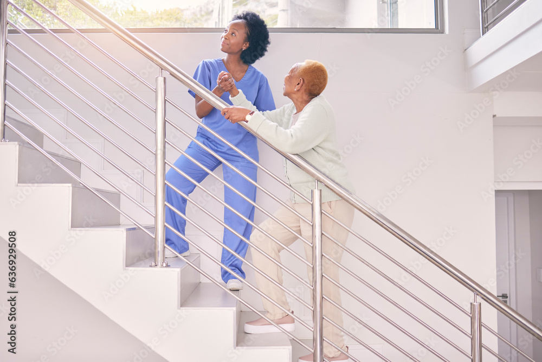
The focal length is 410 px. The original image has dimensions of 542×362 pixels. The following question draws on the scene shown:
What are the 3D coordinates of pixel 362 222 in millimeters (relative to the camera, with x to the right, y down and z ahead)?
(592, 267, 2629)

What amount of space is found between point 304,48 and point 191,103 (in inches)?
32.9

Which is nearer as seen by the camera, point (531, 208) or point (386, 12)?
point (386, 12)

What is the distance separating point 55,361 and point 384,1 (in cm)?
316

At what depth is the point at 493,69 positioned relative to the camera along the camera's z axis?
7.85 feet

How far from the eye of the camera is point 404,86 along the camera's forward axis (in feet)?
8.87

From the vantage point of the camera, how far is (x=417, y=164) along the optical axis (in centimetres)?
268

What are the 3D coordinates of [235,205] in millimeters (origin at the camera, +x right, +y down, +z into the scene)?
(-191, 134, 2176)

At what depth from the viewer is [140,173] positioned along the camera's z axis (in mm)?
2605

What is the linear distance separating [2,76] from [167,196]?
0.90 metres

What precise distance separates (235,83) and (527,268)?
9.91 feet

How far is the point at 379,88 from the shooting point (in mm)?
2695

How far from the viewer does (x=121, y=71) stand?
2645mm

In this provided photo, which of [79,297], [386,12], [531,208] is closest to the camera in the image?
[79,297]

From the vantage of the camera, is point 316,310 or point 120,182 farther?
point 120,182

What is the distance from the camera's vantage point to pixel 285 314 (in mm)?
1734

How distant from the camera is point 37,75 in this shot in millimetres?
2619

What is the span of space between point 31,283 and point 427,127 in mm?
2674

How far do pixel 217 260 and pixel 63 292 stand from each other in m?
1.42

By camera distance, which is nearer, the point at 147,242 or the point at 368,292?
the point at 147,242

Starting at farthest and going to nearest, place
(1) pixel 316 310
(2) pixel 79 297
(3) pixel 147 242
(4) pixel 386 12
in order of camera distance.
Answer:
(4) pixel 386 12 > (2) pixel 79 297 > (3) pixel 147 242 > (1) pixel 316 310

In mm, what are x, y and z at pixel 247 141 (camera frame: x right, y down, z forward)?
(-129, -218, 2262)

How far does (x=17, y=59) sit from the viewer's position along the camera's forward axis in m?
2.62
